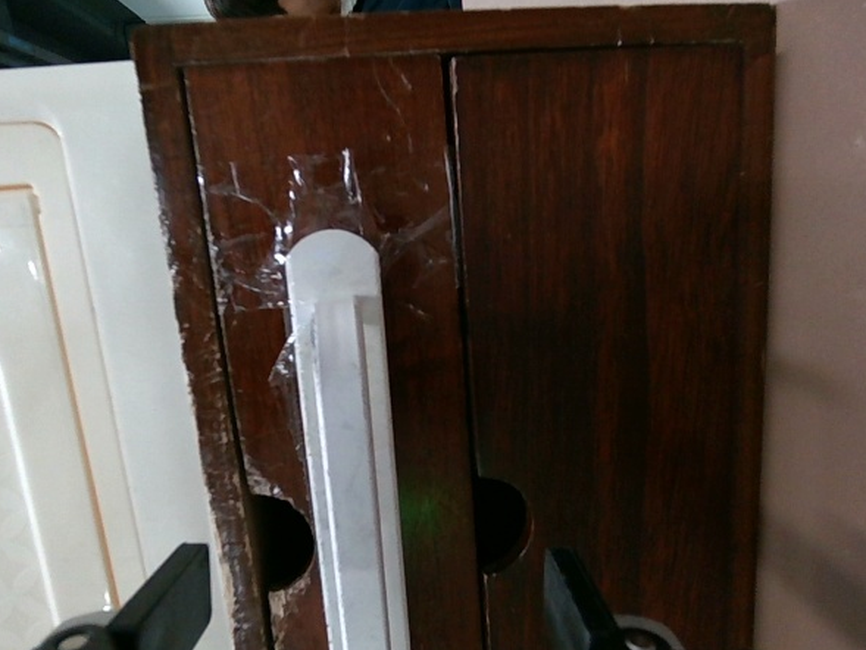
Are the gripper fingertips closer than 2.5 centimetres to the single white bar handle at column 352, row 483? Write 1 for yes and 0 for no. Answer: 1
